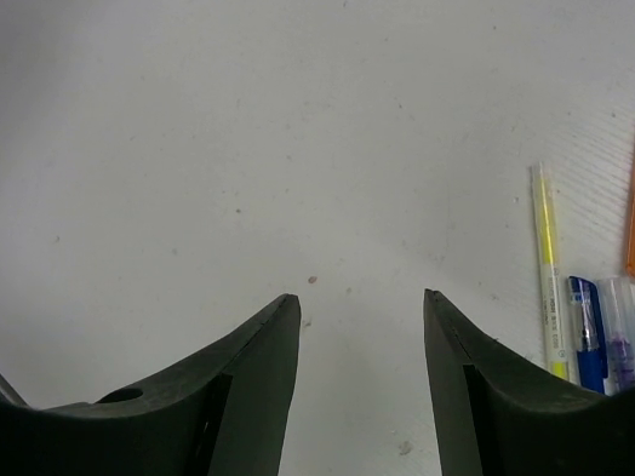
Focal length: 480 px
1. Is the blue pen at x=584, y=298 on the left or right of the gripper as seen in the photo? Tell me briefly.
It's right for the blue pen at x=584, y=298.
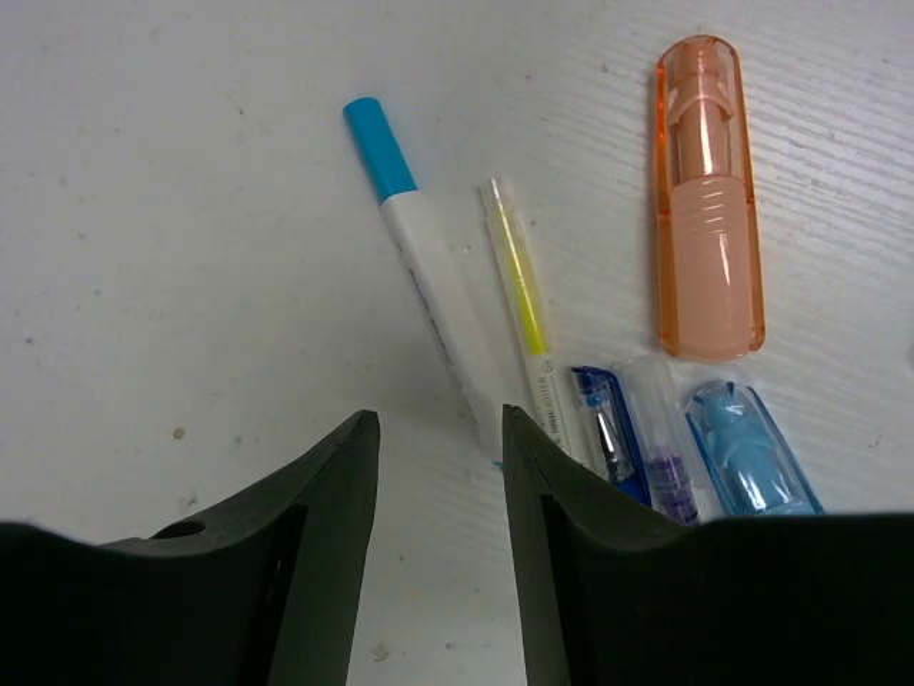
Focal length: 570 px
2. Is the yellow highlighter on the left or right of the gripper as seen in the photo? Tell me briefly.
It's right for the yellow highlighter.
